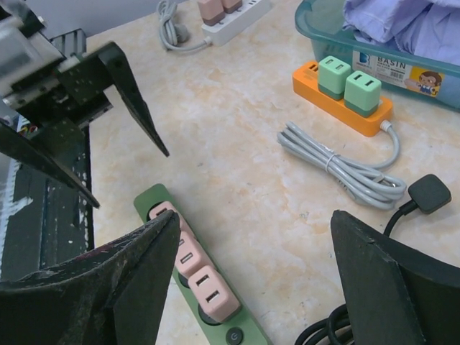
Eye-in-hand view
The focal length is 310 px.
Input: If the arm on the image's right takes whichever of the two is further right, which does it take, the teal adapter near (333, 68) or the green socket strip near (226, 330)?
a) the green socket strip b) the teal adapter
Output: b
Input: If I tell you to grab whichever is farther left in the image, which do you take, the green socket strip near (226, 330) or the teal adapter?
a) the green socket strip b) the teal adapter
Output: a
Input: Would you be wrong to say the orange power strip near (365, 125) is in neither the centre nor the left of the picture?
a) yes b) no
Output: b
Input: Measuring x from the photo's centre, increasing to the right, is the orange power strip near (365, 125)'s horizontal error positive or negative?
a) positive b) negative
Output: a
